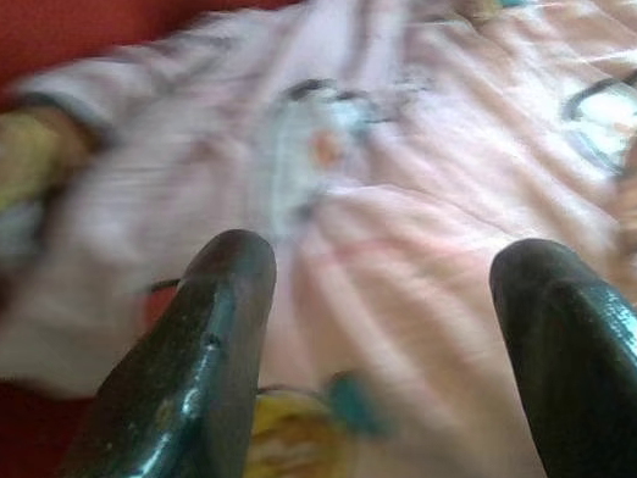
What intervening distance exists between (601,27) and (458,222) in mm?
430

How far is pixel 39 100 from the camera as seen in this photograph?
0.866 feet

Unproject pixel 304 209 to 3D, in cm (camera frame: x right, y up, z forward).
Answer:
(-0.9, 1.9, 32.3)

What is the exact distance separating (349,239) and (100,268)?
0.147 m

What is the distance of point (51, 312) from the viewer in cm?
25.7

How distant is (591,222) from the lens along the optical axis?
349 millimetres

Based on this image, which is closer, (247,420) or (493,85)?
(247,420)

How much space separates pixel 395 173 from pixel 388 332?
131mm

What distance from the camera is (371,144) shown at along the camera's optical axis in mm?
388

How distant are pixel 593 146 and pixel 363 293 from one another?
0.905 feet

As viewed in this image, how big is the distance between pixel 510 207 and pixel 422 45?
0.788 feet

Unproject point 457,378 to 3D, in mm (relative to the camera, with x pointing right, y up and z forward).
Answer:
(78, -79, 277)

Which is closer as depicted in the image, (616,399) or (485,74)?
(616,399)

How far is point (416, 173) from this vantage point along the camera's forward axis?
37.0 cm

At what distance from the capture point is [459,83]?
46.5 centimetres

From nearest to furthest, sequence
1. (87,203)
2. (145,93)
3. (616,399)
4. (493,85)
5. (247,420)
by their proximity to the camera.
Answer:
(616,399)
(247,420)
(87,203)
(145,93)
(493,85)

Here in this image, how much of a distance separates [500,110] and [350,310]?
0.261 meters

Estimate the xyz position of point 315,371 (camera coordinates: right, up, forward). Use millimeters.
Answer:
(-2, -76, 287)

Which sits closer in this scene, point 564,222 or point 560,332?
point 560,332

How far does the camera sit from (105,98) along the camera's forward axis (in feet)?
0.944

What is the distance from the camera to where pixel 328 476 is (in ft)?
0.959

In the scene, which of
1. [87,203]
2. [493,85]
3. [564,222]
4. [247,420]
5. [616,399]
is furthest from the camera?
[493,85]

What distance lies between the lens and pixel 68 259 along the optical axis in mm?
257
